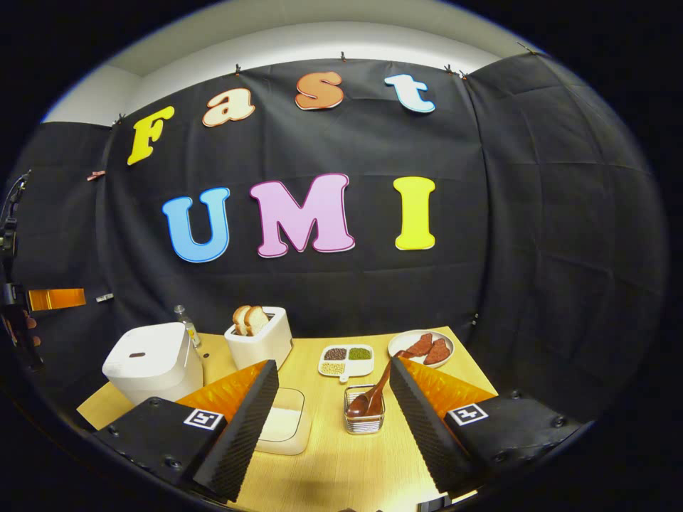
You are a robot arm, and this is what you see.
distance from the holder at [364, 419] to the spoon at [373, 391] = 7 centimeters.
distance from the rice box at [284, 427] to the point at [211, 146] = 106 centimeters.
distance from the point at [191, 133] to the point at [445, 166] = 106 centimeters.
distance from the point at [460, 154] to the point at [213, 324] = 133 centimeters.
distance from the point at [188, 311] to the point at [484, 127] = 163 centimeters.
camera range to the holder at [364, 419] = 30 centimeters.
